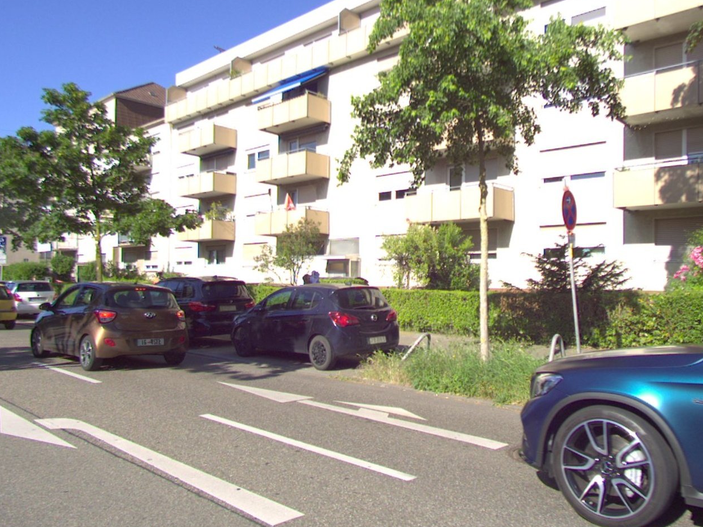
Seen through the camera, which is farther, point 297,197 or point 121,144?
point 297,197

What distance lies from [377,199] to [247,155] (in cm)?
1100

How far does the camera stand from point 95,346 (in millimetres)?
9338

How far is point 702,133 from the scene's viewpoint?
16386 mm

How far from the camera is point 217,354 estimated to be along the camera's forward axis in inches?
489

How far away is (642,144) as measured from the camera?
17.5 meters

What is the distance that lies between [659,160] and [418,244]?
320 inches

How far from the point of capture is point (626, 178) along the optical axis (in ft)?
53.6

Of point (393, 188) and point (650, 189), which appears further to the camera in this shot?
point (393, 188)

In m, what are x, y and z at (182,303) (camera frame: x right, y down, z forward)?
(-2.98, 0.69, 10.16)

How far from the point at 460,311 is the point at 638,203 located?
22.9 feet

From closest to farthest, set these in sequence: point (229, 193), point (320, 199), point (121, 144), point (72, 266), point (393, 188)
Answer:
1. point (121, 144)
2. point (393, 188)
3. point (320, 199)
4. point (229, 193)
5. point (72, 266)

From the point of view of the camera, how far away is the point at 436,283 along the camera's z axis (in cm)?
1999

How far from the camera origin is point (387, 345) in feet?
32.7

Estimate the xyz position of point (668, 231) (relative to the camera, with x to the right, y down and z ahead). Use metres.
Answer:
(9.98, -0.98, 16.99)

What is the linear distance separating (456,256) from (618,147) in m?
6.47

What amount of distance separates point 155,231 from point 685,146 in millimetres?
16658

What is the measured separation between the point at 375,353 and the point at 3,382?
5672 millimetres

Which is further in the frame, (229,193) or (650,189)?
(229,193)

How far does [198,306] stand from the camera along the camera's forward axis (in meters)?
12.7

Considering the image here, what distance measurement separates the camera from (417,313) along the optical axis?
573 inches

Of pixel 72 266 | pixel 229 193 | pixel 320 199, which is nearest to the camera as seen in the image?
pixel 320 199

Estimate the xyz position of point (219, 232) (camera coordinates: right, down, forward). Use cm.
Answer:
(-762, -179, 3336)
